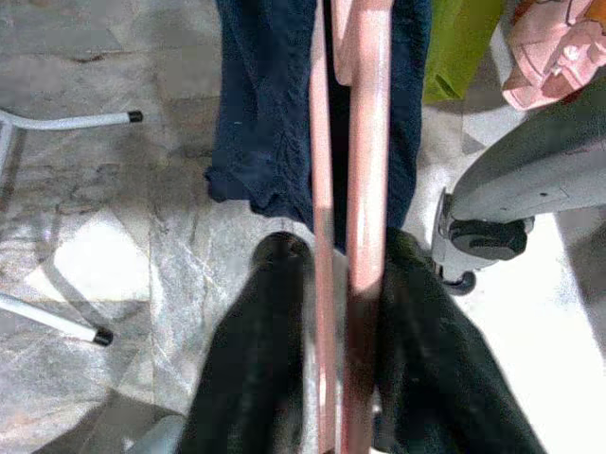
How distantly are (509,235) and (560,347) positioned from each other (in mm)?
451

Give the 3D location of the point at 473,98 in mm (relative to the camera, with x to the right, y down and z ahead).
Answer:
(372, -286, 847)

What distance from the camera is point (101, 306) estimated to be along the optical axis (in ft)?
2.38

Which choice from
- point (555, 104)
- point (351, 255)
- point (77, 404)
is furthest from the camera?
point (77, 404)

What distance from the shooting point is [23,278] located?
742mm

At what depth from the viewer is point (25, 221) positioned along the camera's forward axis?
0.78m

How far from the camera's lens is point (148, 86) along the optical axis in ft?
2.85

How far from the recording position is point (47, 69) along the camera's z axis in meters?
0.88

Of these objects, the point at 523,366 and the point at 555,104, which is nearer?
the point at 555,104

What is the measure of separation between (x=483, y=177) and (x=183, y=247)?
0.57m

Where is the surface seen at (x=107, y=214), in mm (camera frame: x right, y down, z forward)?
(-406, -27, 779)

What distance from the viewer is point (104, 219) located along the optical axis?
0.78 meters

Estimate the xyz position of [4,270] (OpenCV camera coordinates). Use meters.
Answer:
(-0.593, 0.083, 0.747)

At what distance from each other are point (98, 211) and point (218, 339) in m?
0.83

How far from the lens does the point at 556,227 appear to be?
0.78 metres

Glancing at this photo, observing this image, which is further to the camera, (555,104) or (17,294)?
(17,294)

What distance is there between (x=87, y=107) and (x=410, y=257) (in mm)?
970

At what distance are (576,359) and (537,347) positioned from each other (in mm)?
70

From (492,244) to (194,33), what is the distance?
32.94 inches

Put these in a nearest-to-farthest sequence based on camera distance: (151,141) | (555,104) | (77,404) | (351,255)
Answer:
(351,255), (555,104), (77,404), (151,141)

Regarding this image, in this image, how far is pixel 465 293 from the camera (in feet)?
2.33

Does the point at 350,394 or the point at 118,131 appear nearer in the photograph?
the point at 350,394

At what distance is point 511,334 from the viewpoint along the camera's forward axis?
0.72m
